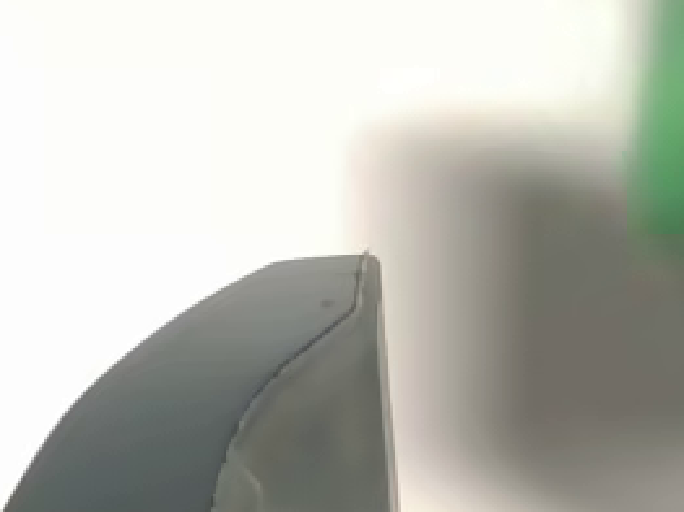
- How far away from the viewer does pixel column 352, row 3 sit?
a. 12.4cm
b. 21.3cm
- b. 21.3cm
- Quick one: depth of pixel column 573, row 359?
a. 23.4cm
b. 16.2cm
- a. 23.4cm
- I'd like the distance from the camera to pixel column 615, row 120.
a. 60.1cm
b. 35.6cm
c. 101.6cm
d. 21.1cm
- d. 21.1cm
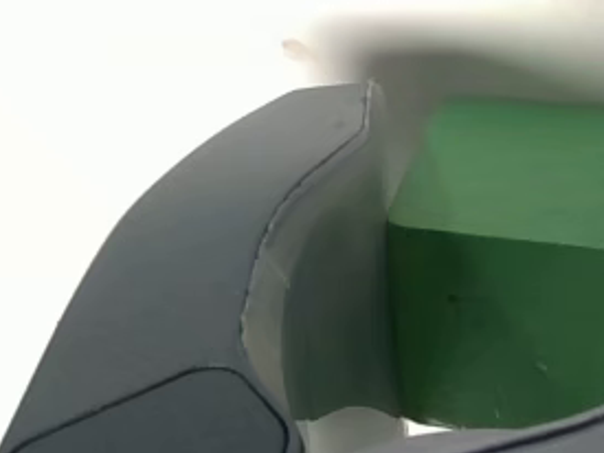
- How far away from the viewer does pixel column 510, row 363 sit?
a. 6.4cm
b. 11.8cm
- b. 11.8cm
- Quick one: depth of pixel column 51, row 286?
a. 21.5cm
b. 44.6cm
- a. 21.5cm
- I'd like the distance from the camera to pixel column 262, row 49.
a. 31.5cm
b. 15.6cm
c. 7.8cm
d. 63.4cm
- b. 15.6cm
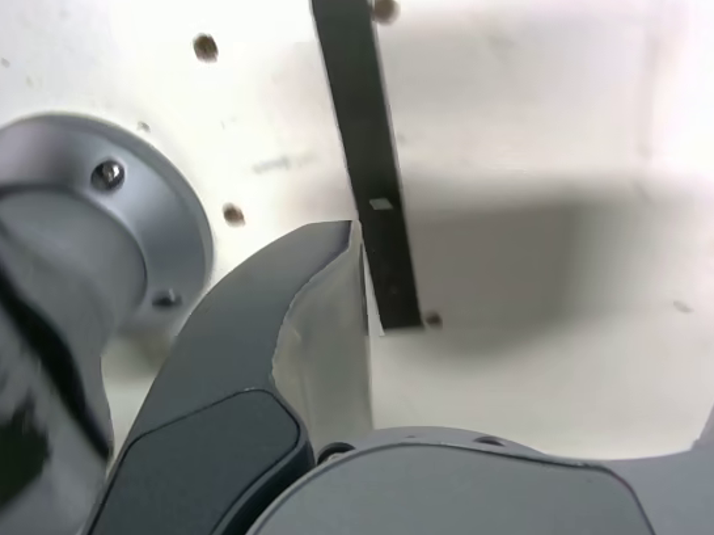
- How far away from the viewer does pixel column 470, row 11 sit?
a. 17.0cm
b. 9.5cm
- a. 17.0cm
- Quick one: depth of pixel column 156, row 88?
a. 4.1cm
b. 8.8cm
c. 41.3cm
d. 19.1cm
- d. 19.1cm
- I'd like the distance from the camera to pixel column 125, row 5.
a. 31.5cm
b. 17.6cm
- b. 17.6cm
